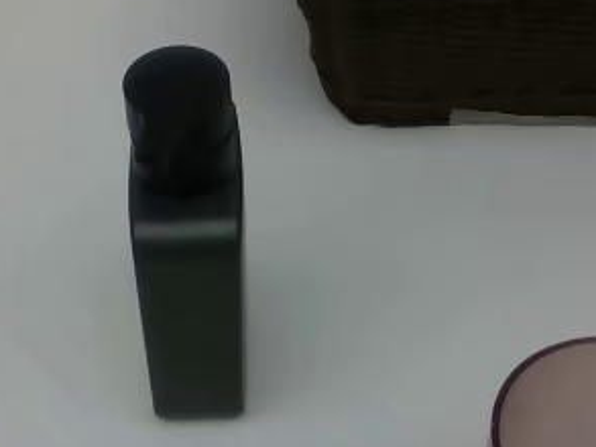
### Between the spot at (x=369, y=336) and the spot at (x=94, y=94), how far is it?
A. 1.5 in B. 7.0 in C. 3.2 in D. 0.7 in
B

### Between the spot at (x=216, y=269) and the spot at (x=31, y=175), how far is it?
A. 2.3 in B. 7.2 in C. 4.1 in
B

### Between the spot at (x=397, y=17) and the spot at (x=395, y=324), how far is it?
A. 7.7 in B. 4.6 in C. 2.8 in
B

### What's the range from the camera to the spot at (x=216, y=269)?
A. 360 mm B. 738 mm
A

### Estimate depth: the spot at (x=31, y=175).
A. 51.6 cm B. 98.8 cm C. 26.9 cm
A

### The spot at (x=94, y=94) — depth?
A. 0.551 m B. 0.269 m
A

